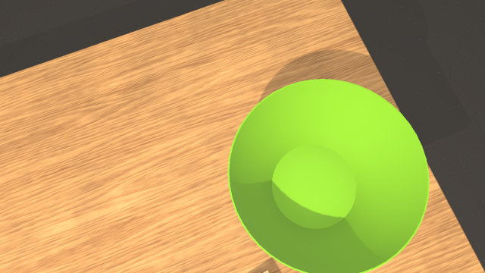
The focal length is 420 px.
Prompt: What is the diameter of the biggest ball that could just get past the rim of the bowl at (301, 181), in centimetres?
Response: ~24 cm

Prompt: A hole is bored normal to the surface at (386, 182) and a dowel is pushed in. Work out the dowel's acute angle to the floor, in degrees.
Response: ~31°

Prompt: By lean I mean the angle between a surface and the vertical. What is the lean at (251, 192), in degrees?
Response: ~30°

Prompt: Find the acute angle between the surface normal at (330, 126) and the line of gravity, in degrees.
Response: ~59°

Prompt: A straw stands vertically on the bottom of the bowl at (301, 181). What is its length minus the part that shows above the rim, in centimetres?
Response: ~10 cm

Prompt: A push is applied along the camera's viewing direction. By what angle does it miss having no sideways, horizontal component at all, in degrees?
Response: ~16°

